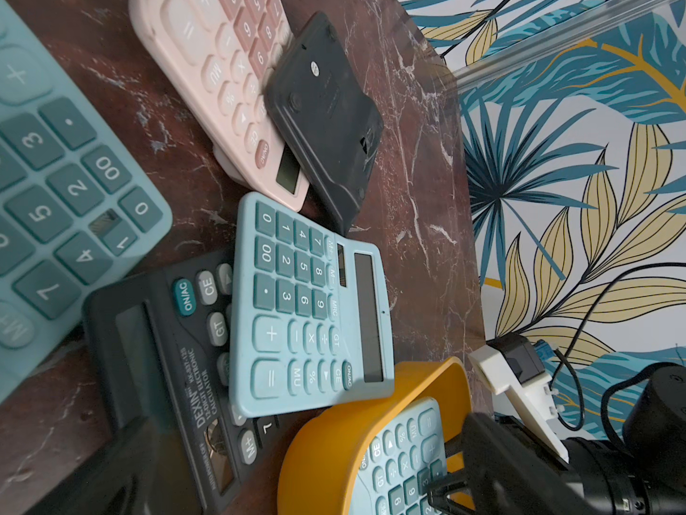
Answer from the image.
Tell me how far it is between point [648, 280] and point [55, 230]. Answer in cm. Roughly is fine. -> 82 centimeters
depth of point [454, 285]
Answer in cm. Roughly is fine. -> 58 centimeters
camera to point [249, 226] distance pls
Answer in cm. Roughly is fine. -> 18 centimeters
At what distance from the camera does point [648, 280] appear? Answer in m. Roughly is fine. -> 0.62 meters
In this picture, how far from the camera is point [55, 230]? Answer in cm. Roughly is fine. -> 11 centimeters
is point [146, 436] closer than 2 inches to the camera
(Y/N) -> N
